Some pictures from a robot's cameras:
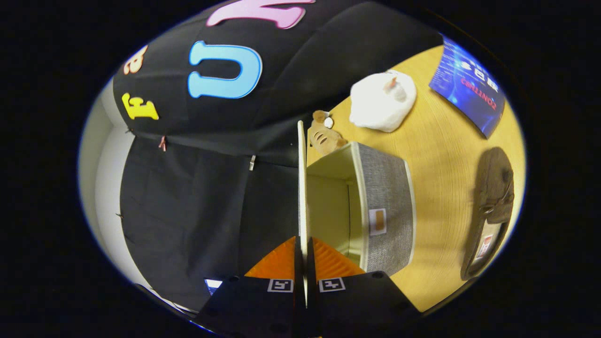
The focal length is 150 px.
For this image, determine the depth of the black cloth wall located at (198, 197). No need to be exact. 809 mm
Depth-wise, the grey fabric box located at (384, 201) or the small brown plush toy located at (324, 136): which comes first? The grey fabric box
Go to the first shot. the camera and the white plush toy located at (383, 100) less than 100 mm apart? No
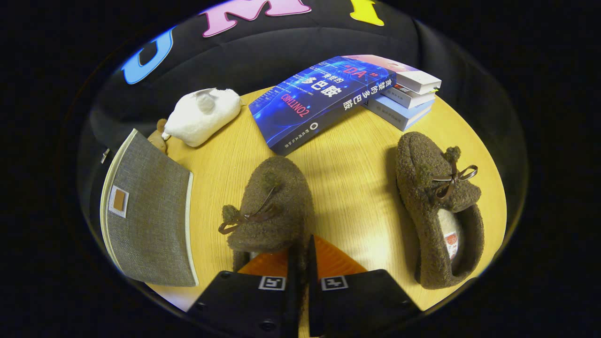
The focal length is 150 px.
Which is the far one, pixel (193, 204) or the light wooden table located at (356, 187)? Pixel (193, 204)
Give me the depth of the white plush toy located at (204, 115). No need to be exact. 243 mm
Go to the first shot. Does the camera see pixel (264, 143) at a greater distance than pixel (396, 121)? Yes
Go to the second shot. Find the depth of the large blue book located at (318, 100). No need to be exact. 211 mm
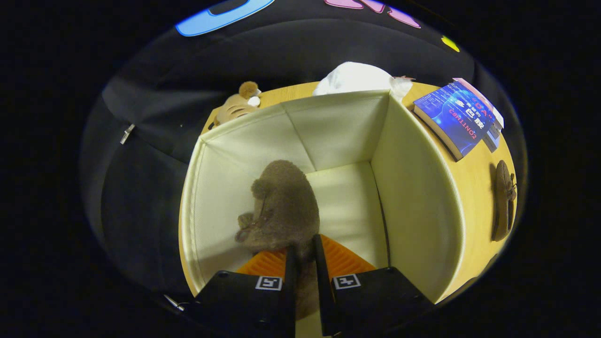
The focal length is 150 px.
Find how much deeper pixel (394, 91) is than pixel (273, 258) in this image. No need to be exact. 94 mm
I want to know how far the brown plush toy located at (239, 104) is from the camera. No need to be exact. 318 mm
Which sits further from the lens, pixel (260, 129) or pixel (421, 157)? Pixel (260, 129)
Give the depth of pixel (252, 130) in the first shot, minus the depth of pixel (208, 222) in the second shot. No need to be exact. 622 mm
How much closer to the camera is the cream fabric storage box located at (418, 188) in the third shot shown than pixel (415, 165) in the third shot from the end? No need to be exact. 168 mm
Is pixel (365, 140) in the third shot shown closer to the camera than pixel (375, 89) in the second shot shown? Yes
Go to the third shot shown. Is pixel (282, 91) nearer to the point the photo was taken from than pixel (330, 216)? No
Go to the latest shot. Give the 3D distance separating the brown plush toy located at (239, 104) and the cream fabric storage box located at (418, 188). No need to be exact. 395 mm
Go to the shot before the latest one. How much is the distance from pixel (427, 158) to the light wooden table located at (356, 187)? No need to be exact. 101 mm
